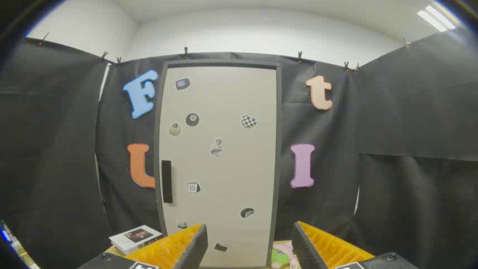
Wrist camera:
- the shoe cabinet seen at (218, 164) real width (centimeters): 39.5
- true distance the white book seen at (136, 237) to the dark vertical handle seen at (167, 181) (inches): 21.4
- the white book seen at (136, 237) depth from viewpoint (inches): 29.0
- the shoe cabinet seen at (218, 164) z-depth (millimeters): 548
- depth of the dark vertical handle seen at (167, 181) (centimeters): 52.5
